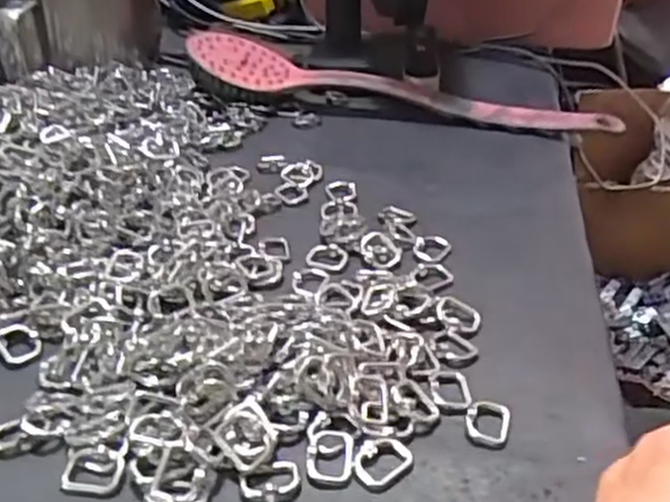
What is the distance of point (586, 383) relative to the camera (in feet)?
1.050

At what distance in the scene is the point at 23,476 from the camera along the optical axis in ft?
0.918

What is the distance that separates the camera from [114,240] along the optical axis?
1.330ft

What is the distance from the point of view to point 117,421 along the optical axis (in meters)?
0.294

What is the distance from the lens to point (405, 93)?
21.78 inches

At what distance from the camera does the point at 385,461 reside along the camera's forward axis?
0.284 meters

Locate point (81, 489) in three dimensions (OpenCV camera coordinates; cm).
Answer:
(-8.9, 8.5, 27.3)

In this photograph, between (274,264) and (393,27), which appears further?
(393,27)

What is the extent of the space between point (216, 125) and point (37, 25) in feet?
0.476

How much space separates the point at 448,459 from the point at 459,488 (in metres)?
0.014

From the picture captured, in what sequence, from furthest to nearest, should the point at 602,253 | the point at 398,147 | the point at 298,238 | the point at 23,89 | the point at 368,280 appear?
the point at 602,253 → the point at 398,147 → the point at 23,89 → the point at 298,238 → the point at 368,280

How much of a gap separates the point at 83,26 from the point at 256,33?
204 mm

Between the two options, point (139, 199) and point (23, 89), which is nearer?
point (139, 199)

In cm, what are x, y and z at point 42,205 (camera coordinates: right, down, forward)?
(-15.2, -2.4, 40.3)

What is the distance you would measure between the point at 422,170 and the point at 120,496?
28.9 cm

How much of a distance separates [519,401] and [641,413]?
194 mm

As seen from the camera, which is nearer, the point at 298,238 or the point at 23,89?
the point at 298,238

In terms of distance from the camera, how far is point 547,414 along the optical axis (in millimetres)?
304

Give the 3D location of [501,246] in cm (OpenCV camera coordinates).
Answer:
(9.1, -0.2, 41.1)

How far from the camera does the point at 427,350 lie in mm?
329

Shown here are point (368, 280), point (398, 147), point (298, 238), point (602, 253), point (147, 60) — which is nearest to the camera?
point (368, 280)

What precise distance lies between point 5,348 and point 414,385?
0.592ft

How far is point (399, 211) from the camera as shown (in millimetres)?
434
